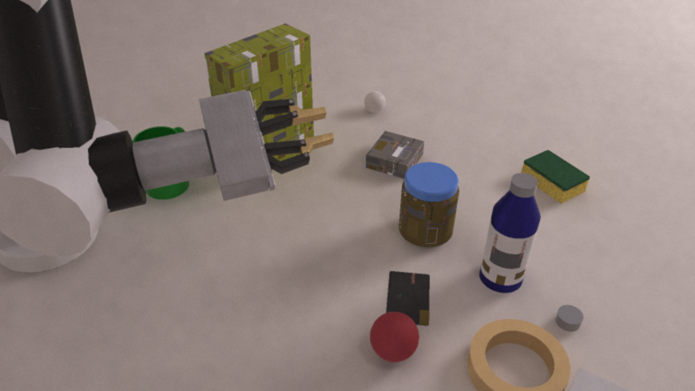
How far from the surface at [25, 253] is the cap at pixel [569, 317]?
0.696 m.
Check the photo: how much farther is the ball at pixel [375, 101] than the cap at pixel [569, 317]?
0.360 m.
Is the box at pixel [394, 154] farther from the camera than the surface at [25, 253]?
Yes.
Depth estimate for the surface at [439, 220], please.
0.798 m.
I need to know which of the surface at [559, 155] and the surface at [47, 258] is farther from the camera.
The surface at [559, 155].
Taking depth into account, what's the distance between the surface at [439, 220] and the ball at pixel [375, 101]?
0.358 m.
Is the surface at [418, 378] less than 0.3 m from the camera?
No.
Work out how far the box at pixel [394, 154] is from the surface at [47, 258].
0.526 m.
